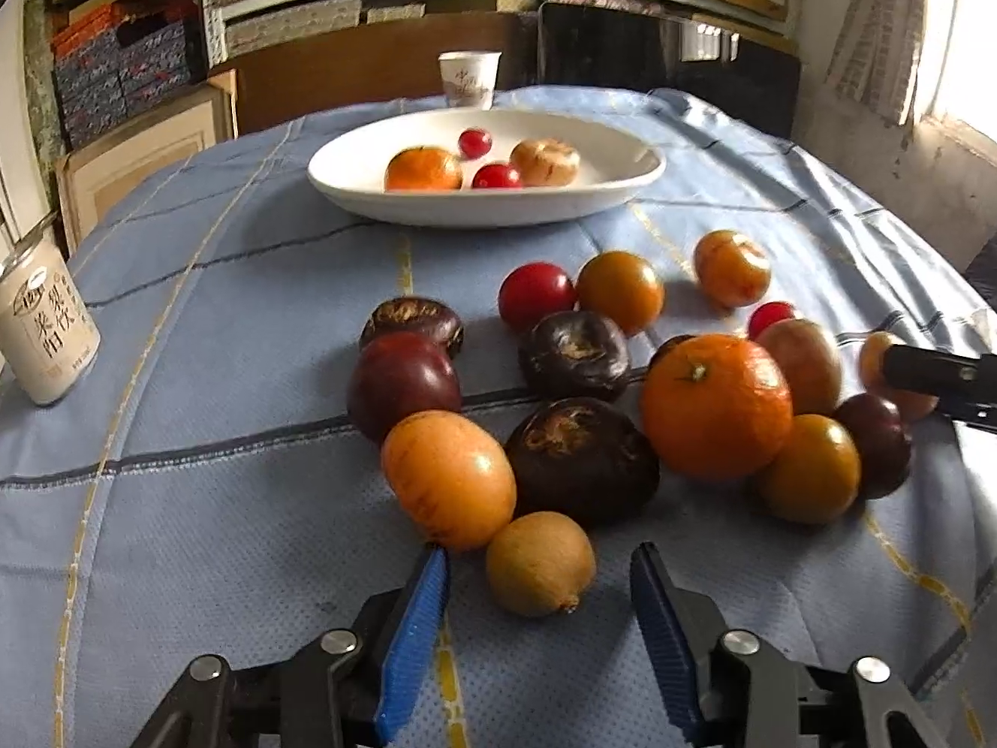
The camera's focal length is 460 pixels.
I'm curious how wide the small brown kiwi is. 2.8 centimetres
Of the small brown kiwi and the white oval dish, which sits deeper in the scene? the white oval dish
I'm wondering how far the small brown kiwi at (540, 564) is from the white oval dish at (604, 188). 20.3 centimetres
